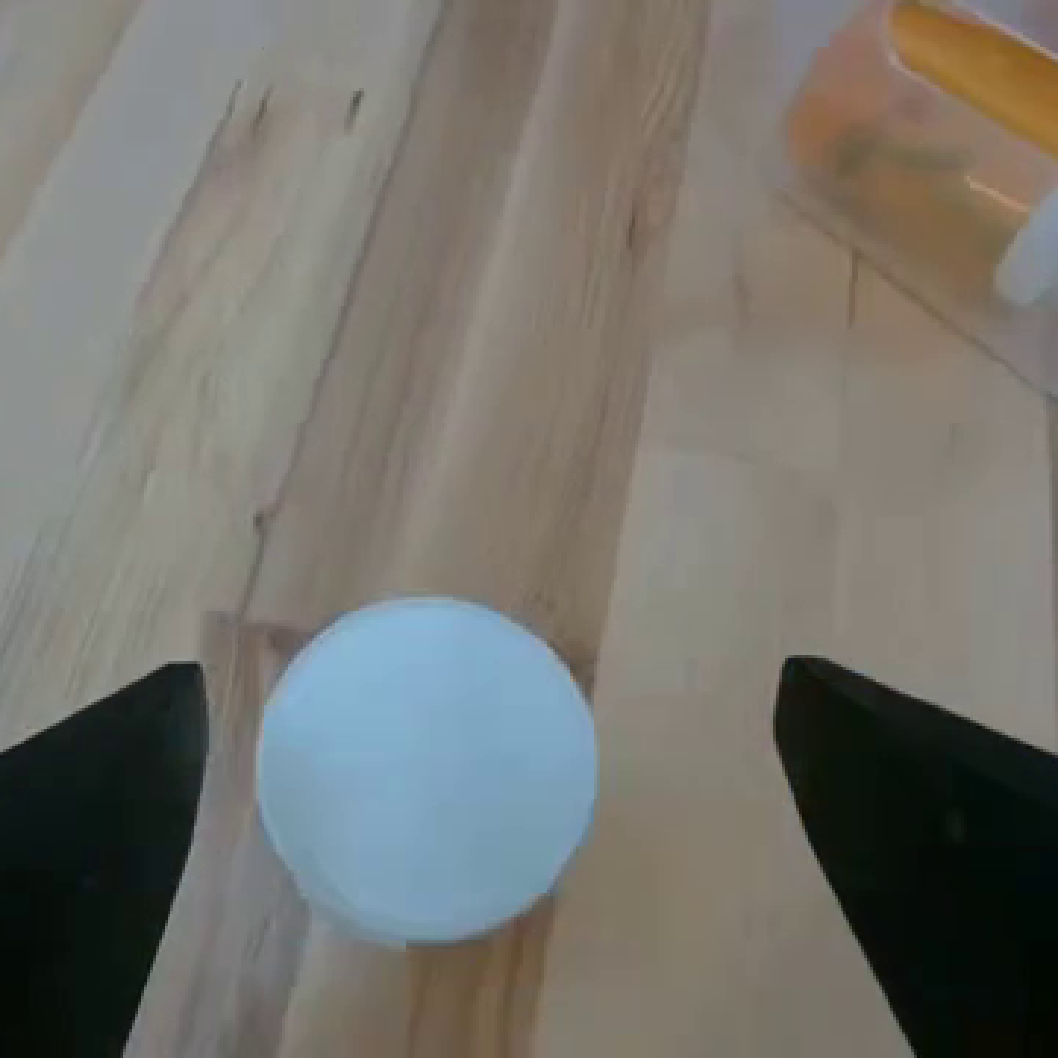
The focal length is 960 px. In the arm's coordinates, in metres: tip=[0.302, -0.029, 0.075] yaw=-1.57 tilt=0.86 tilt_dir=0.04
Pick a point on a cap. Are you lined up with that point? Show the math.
Cap: pixel (427, 771)
Spot straight below the gripper: (497, 752)
Gap right in the picture ≈ -0.009 m
Gap up in the picture ≈ -0.002 m
Picture right, in the arm's axes = (cos(yaw), sin(yaw)) = (cos(-1.57), sin(-1.57)) = (0.001, -1.000)
Picture up, in the arm's axes = (-sin(yaw), cos(yaw)) = (1.000, 0.001)
Move = gap right · picture right + gap up · picture up = -0.009 · (0.001, -1.000) + (-0.002) · (1.000, 0.001) = (-0.002, 0.009) m
Goal = tip + move = (0.302, -0.029) + (-0.002, 0.009) = (0.300, -0.020) m
Length of the move = √((-0.002)² + 0.009²) = 0.009 m
Lined up (within 0.02 m)? 0.009 < 0.02, so yes
